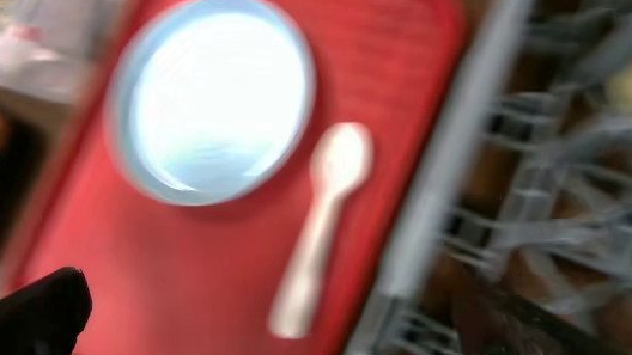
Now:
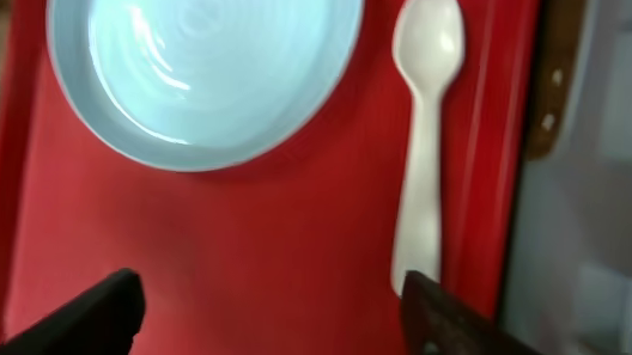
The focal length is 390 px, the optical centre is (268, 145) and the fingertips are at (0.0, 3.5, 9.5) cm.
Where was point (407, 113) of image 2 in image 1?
[308, 204]
